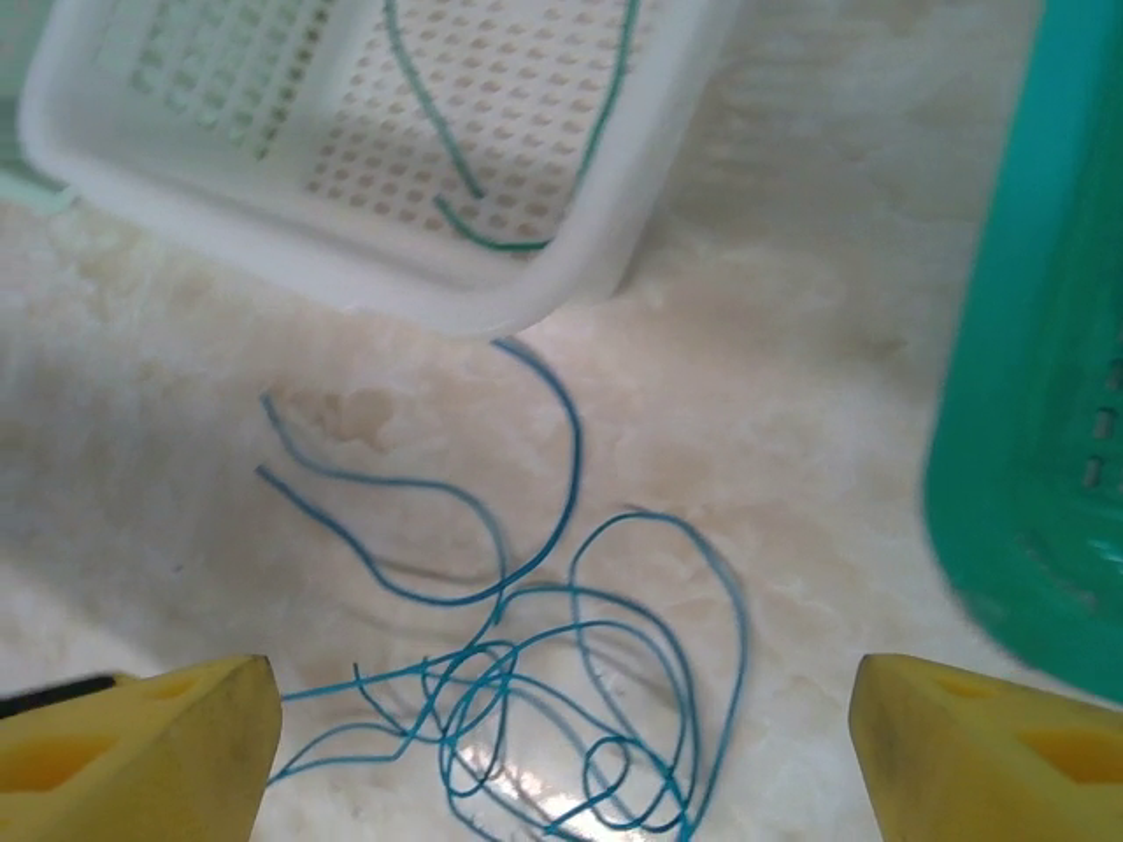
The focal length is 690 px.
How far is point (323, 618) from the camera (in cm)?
30.4
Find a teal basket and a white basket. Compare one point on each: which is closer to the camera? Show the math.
Teal basket: pixel (1004, 481), depth ≈ 12.5 cm
White basket: pixel (258, 130), depth ≈ 32.9 cm
Compare the depths: 12.5 < 32.9
Closer: teal basket
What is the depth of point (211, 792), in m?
0.078
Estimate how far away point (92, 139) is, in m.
0.270
